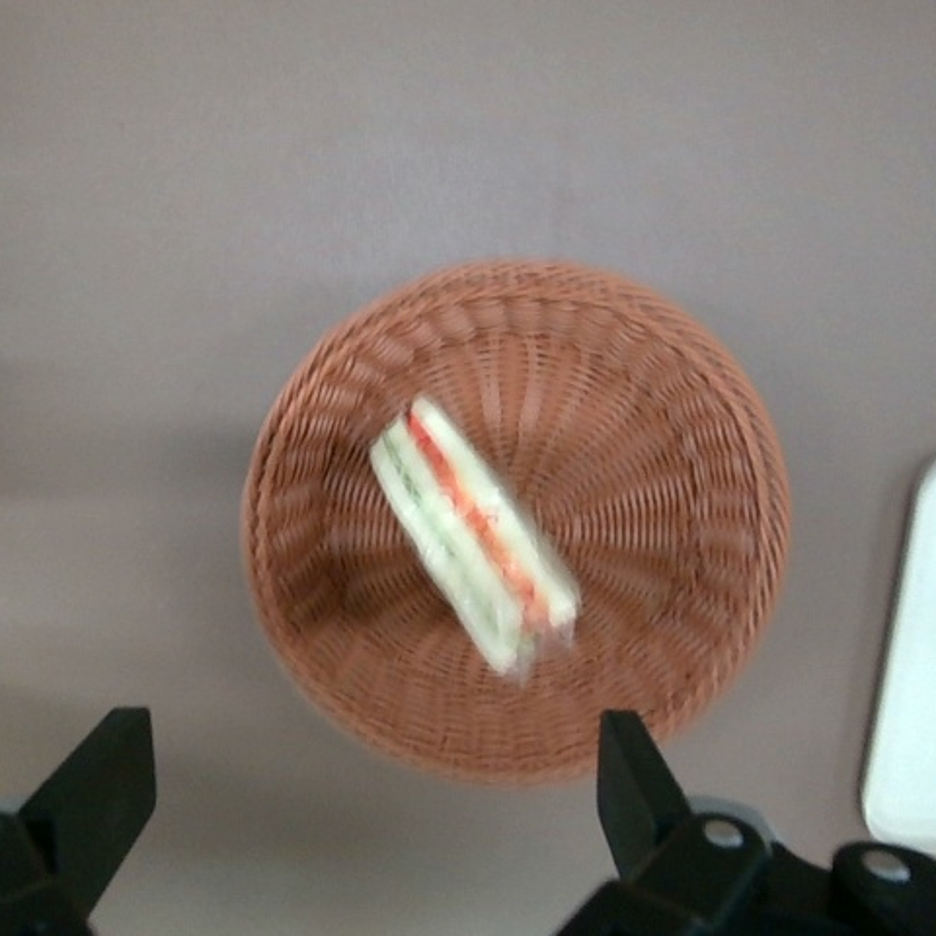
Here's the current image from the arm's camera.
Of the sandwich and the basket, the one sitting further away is the basket.
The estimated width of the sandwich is 5.6 cm.
